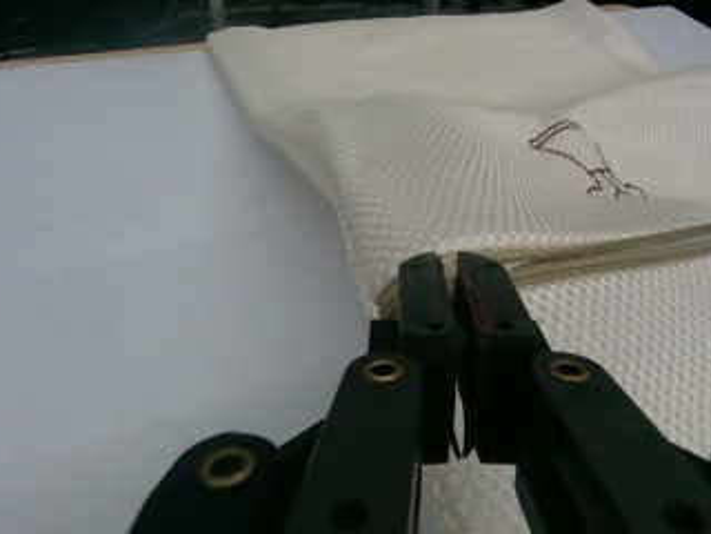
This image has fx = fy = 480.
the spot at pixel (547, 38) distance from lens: 45.4 cm.
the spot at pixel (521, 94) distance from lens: 39.1 cm.
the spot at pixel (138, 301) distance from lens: 24.4 cm.
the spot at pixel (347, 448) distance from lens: 5.8 cm.
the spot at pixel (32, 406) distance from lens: 20.8 cm.
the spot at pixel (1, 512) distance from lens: 18.3 cm.
